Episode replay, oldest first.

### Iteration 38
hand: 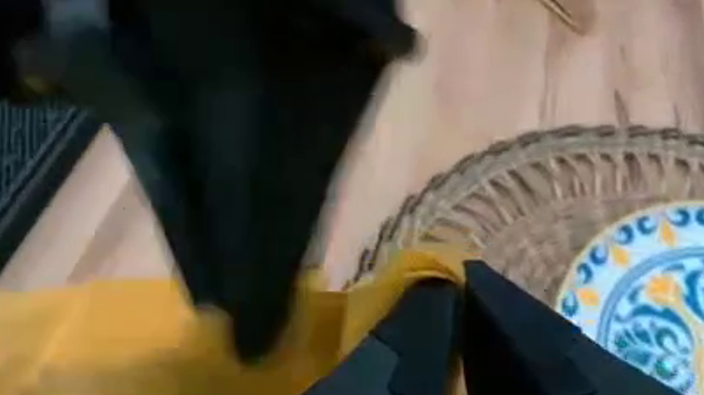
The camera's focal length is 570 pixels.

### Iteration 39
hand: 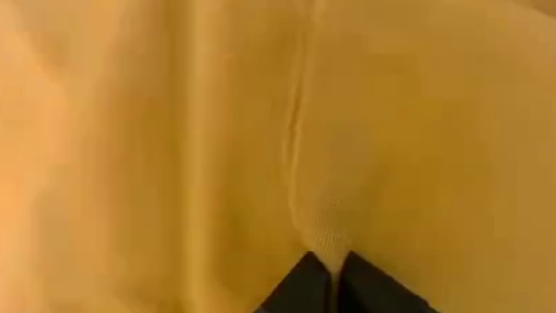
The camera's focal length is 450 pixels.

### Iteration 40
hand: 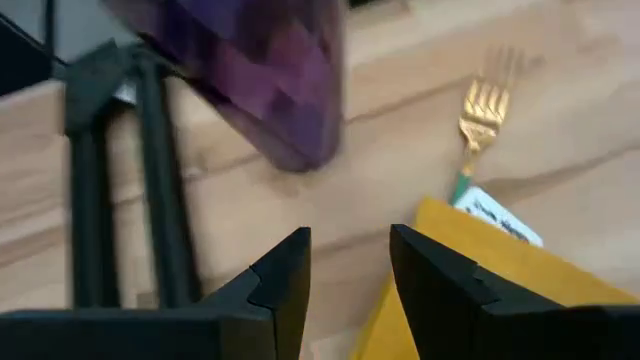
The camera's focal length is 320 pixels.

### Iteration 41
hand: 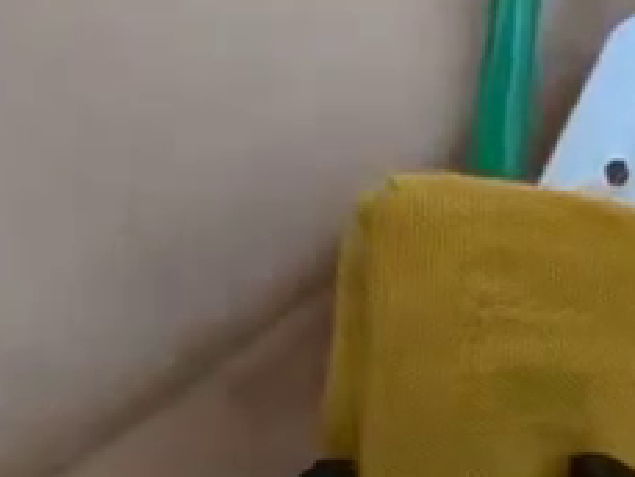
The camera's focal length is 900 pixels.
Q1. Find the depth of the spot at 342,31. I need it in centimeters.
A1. In this image, the depth of the spot at 342,31 is roughly 11cm.

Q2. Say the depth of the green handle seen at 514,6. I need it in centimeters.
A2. The distance between the lens and the green handle seen at 514,6 is 10cm.

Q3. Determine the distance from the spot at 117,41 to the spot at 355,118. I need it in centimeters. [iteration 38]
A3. In the real scene, the spot at 117,41 and the spot at 355,118 are separated by 5cm, point to point.

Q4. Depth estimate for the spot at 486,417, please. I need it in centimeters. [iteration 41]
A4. Seen from the camera, the spot at 486,417 lies at a depth of 10cm.

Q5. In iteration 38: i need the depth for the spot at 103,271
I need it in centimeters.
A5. The spot at 103,271 appears at a camera distance of 42cm.

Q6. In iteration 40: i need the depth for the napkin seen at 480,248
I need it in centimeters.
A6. The distance between the lens and the napkin seen at 480,248 is 18cm.

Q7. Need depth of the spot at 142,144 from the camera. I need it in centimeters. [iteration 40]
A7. The camera is separated from the spot at 142,144 by 24cm.

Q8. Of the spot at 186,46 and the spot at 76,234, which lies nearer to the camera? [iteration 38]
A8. For the spot at 186,46 versus the spot at 76,234, closer to the camera is the spot at 186,46.

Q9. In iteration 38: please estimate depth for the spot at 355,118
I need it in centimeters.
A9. The range from the camera to the spot at 355,118 is 14cm.

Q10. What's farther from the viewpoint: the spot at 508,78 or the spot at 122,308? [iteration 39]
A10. Looking at the spot at 508,78 and the spot at 122,308, the one further back is the spot at 122,308.

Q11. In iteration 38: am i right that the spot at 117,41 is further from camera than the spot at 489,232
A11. No.

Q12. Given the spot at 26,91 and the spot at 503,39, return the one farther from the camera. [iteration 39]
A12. Measured from the camera, the farther of the spot at 26,91 and the spot at 503,39 is the spot at 26,91.

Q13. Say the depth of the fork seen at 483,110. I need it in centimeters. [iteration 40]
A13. The fork seen at 483,110 has a depth from the camera of 22cm.

